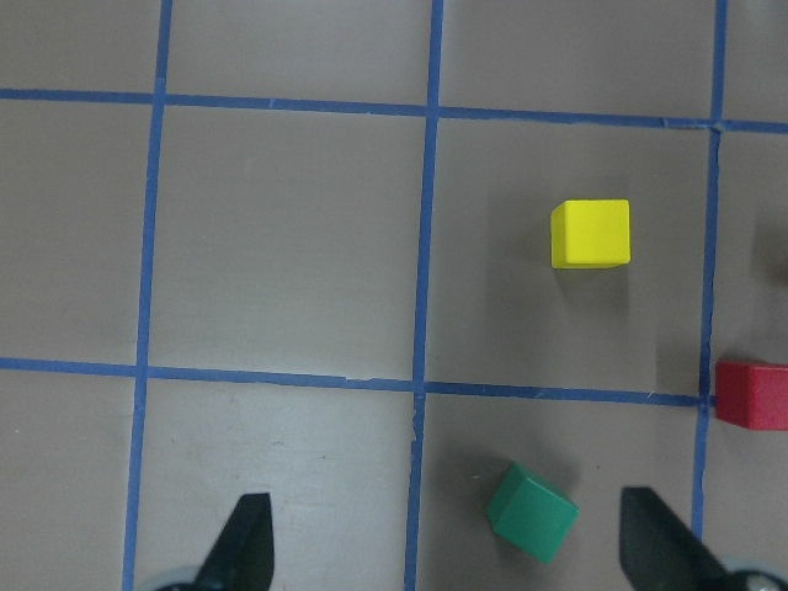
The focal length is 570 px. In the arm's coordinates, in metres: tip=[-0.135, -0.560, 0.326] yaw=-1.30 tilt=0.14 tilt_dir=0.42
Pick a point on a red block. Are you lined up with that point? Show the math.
Red block: pixel (751, 388)
Spot straight below the gripper: (420, 376)
Error right in the image ≈ 0.253 m
Error up in the image ≈ -0.006 m
Image right, in the arm's axes = (cos(yaw), sin(yaw)) = (cos(-1.30), sin(-1.30)) = (0.267, -0.964)
Image up, in the arm's axes = (-sin(yaw), cos(yaw)) = (0.964, 0.267)
Move = error right · image right + error up · image up = 0.253 · (0.267, -0.964) + (-0.006) · (0.964, 0.267) = (0.062, -0.245) m
Target = tip + move = (-0.135, -0.560) + (0.062, -0.245) = (-0.073, -0.805) m
Distance to move = √(0.062² + (-0.245)²) = 0.253 m
Lined up (within 0.02 m)? 0.253 ≥ 0.02, so no
